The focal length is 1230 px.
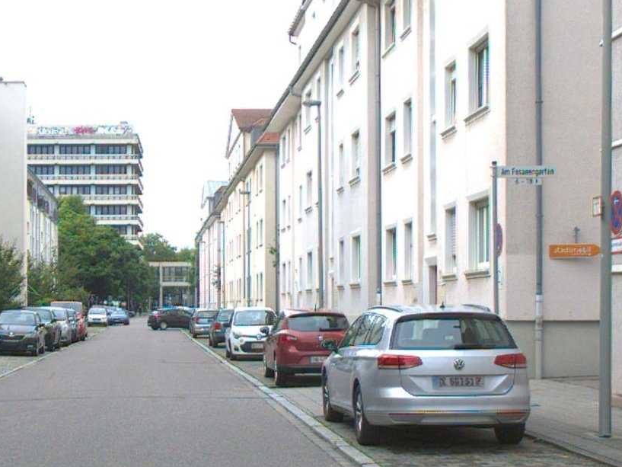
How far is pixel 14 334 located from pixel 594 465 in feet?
102

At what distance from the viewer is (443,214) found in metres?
28.6

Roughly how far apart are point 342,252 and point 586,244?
18.6 metres

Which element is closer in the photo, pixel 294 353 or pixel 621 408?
pixel 621 408

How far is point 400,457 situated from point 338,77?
101 ft

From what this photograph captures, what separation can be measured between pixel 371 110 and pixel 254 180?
43572 mm

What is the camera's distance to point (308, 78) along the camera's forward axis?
4976 cm

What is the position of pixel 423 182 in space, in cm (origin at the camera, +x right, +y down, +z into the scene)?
(278, -120, 3125)

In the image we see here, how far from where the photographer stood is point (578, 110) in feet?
78.2

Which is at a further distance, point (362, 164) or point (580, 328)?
point (362, 164)

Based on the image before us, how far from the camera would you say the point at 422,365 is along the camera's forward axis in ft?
41.8

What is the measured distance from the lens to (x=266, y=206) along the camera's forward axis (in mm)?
70848

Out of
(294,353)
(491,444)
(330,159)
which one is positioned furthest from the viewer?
(330,159)

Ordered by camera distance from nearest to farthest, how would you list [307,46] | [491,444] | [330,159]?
[491,444]
[330,159]
[307,46]

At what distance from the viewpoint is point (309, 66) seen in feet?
156

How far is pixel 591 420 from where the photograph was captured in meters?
15.0

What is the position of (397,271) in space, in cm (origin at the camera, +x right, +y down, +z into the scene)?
(229, 100, 3369)

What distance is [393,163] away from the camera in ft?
112

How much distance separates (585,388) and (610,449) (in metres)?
8.42

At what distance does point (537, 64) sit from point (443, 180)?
5308 millimetres

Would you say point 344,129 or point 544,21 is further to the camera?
point 344,129

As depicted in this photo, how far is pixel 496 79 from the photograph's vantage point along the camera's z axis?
80.0 ft

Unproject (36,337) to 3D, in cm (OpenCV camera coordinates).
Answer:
(-907, 326, 4001)
